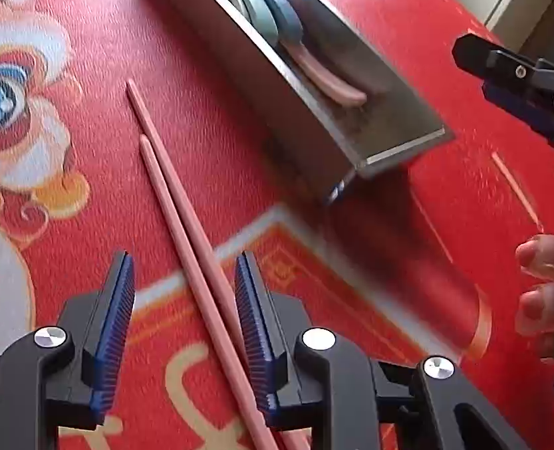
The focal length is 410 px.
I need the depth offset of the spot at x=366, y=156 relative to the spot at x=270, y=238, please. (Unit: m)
0.058 m, approximately.
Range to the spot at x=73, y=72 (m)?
About 0.197 m.
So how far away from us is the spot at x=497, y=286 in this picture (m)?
Around 0.240 m.
